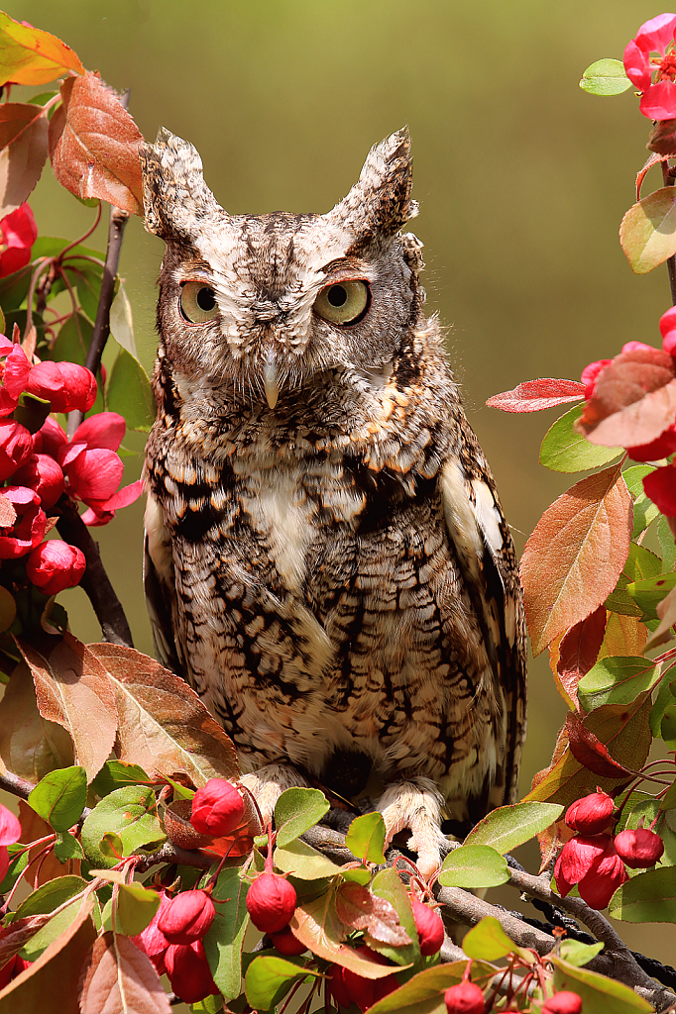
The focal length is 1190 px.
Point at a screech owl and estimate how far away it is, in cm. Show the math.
Position in the image: (329, 505)
Opposite edges: (171, 135), (425, 870)
Apparent size = √((425 − 171)² + (870 − 135)²) = 778 px
Actual size ≈ 22.5 cm
Depth = focal length × actual size ÷ apparent size = 1190 × 22.5 ÷ 778 = 34.4 cm
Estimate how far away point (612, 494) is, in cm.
24.2
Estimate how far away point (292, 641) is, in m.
0.343
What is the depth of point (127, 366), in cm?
35.5
